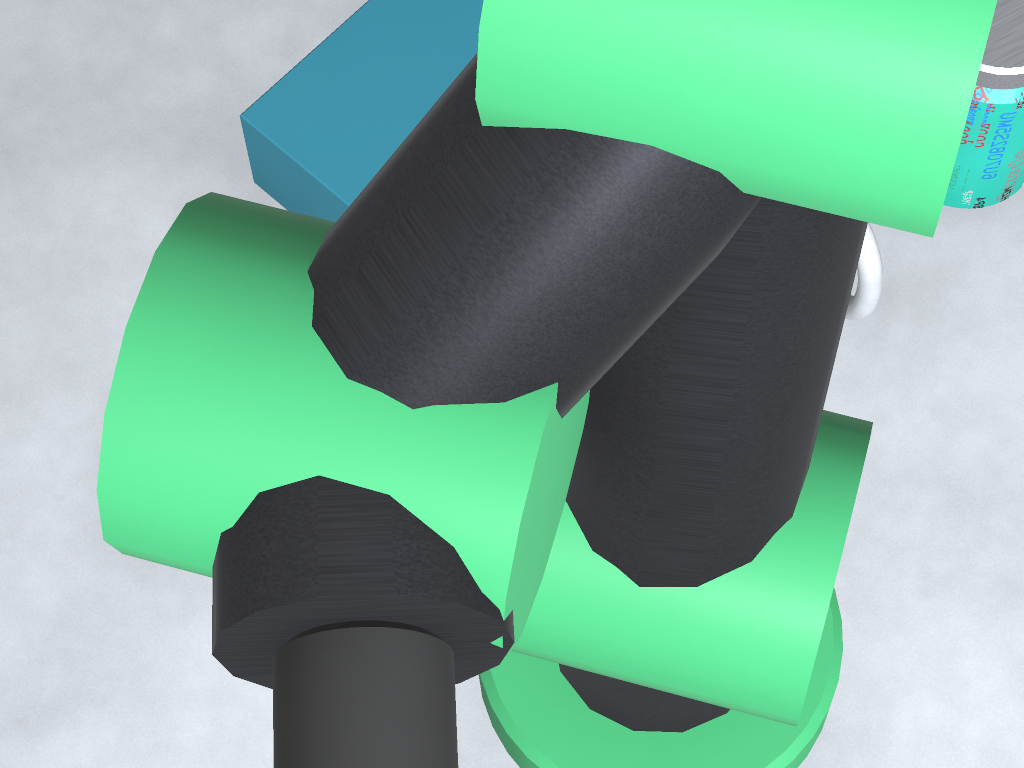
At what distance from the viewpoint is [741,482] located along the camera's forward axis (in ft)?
2.582

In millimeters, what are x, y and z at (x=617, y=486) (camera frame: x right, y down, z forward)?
(33, 32, 801)

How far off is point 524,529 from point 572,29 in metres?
0.151

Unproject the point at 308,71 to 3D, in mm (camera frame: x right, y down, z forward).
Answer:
(-86, -132, 1070)

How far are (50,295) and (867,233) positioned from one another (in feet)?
1.162

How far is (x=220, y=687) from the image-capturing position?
1.017 m

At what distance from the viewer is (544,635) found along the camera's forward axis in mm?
867

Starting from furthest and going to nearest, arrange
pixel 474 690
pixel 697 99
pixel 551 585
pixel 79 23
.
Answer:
1. pixel 79 23
2. pixel 474 690
3. pixel 551 585
4. pixel 697 99

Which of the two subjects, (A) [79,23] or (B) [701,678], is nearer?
(B) [701,678]

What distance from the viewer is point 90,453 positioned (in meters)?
1.061

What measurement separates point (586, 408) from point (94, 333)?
1.208 ft

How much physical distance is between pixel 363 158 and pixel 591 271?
411 mm

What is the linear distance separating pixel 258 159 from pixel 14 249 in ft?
0.379

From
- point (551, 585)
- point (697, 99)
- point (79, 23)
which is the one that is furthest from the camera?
point (79, 23)

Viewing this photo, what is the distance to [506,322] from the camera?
2.180 ft

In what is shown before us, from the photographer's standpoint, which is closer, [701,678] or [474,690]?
[701,678]

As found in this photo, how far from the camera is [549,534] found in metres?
0.762

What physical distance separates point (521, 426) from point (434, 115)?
3.41 inches

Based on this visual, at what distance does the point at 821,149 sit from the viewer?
2.010 ft

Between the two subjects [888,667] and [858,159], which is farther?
[888,667]

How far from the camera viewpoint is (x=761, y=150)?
0.619 meters

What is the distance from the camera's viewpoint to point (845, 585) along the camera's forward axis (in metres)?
1.032

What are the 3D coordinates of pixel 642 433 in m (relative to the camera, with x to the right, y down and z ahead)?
(0.040, 0.015, 0.767)
